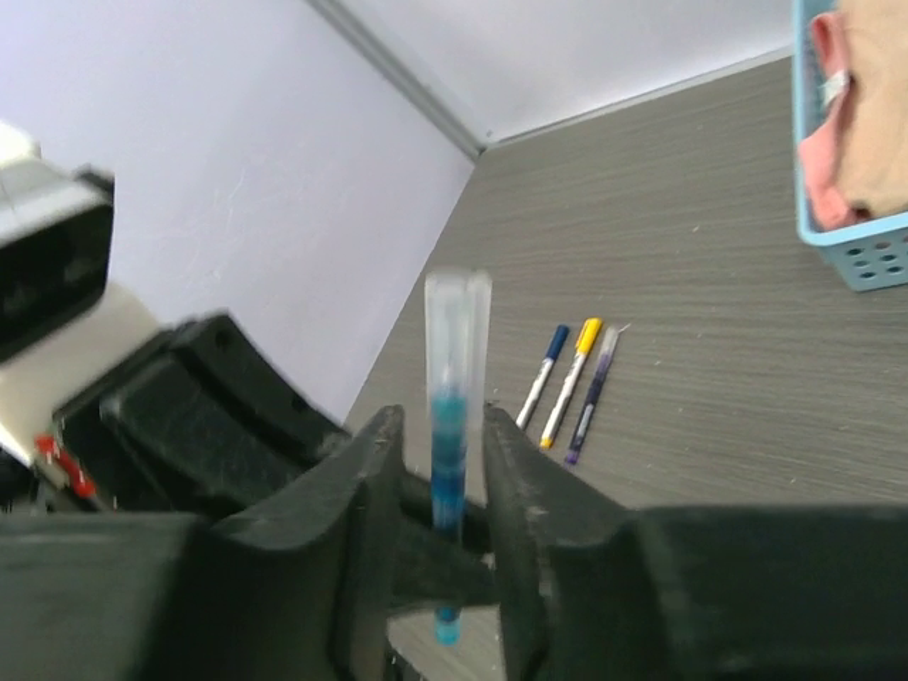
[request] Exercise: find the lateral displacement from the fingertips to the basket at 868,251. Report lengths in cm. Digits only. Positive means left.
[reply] -27.8
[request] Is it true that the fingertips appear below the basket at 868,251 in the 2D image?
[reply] yes
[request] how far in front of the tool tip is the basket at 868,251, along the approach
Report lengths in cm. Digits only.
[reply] 19.7
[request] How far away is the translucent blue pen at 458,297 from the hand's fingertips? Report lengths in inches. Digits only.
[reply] 1.6
